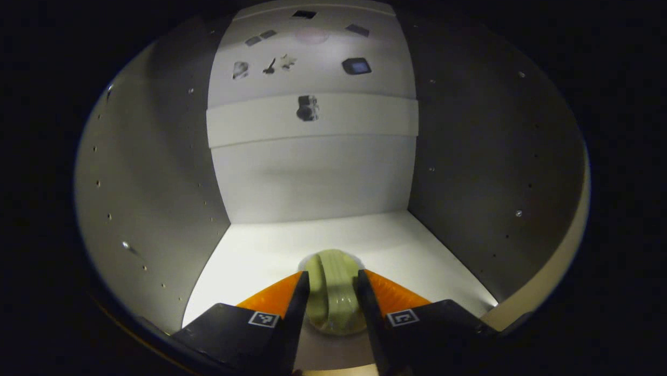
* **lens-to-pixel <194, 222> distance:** 0.17 meters
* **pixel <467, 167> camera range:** 0.17 meters
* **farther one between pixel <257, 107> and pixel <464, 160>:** pixel <257, 107>
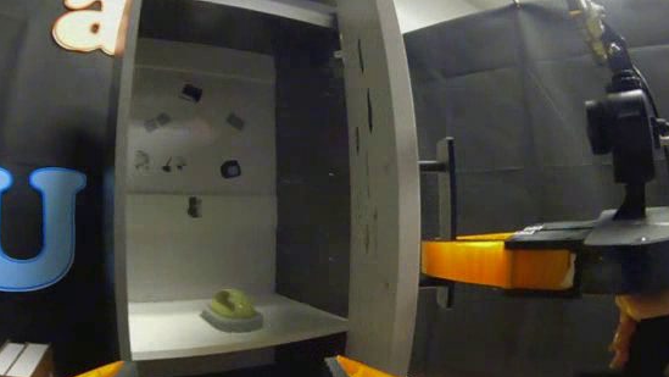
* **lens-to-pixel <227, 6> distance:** 0.56 meters
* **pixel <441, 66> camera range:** 1.34 meters
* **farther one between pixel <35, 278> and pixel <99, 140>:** pixel <99, 140>
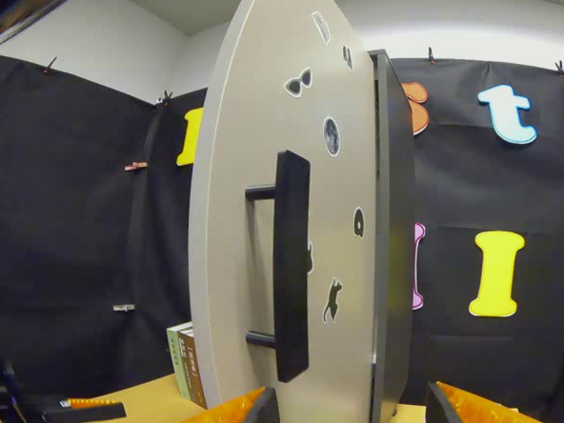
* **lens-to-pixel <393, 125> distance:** 0.48 meters
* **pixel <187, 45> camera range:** 1.69 meters
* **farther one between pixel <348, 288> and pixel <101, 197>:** pixel <101, 197>
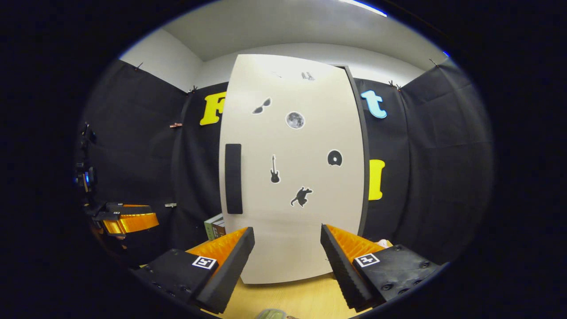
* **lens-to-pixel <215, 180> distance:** 0.84 meters
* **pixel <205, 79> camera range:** 1.04 meters
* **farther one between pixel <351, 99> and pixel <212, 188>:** pixel <212, 188>
